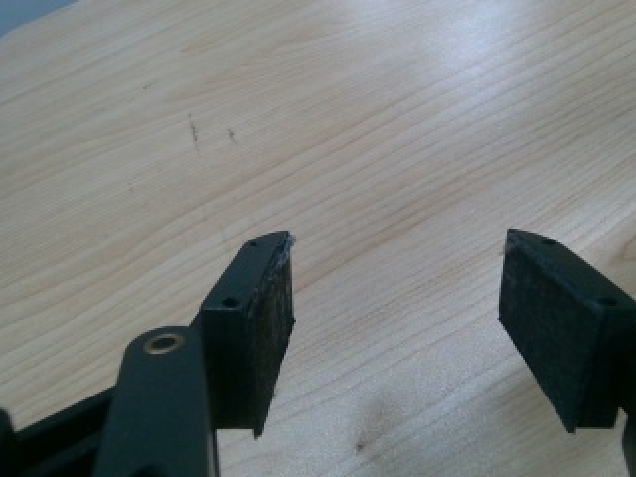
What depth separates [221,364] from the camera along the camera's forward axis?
0.252 feet

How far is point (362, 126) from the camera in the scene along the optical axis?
0.23 meters

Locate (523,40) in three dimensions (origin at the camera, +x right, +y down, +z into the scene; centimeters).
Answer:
(11.6, -11.1, 23.2)

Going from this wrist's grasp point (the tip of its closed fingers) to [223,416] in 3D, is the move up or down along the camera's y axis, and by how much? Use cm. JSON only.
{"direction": "down", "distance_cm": 2.5}

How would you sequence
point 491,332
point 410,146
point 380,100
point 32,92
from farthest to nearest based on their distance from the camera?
point 32,92, point 380,100, point 410,146, point 491,332

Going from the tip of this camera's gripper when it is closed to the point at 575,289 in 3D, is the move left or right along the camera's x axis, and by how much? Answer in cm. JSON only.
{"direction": "right", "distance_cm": 2.7}

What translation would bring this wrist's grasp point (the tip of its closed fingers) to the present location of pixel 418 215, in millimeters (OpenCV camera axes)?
(26, -17, 75)

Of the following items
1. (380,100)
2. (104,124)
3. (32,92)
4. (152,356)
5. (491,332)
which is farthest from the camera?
(32,92)

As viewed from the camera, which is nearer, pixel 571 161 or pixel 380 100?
pixel 571 161

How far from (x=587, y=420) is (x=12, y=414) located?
0.704ft

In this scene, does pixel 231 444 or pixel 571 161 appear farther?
pixel 571 161

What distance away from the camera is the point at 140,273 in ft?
0.70

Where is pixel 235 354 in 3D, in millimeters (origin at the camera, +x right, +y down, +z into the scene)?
(-14, 20, 76)

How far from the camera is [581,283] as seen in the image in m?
0.07

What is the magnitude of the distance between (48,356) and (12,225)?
103mm

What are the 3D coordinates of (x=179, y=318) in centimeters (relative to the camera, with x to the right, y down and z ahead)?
(-6.0, 3.5, 19.3)

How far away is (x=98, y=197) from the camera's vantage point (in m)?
0.26

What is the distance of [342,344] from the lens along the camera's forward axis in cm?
16.5

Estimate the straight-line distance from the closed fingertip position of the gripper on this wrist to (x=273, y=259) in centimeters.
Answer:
3.4

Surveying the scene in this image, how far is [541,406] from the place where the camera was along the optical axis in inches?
5.26

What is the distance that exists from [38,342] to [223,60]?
206mm

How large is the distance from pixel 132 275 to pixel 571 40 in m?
0.26

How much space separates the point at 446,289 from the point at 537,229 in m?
0.04

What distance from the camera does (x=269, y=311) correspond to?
0.283ft

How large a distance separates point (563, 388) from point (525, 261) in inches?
1.05

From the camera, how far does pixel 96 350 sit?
196mm

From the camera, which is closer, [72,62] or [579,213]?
[579,213]
